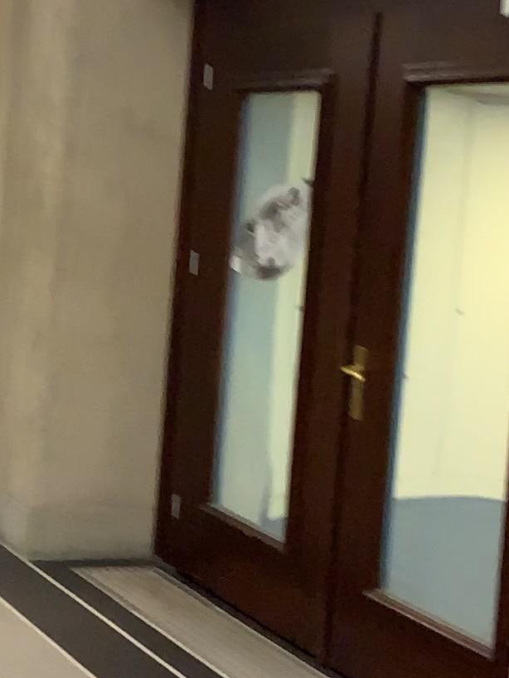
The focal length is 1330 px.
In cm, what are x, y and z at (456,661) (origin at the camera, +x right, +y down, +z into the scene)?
(59, 96, 412)

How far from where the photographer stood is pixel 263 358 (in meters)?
4.98

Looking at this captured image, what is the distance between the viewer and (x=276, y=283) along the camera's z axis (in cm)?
492

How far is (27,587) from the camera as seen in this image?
16.4 feet

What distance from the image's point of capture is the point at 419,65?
420cm

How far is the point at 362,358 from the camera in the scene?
441cm

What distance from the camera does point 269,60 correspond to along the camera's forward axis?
16.1 ft

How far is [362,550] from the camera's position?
449 centimetres

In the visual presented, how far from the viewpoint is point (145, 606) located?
16.2 ft

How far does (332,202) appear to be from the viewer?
178 inches
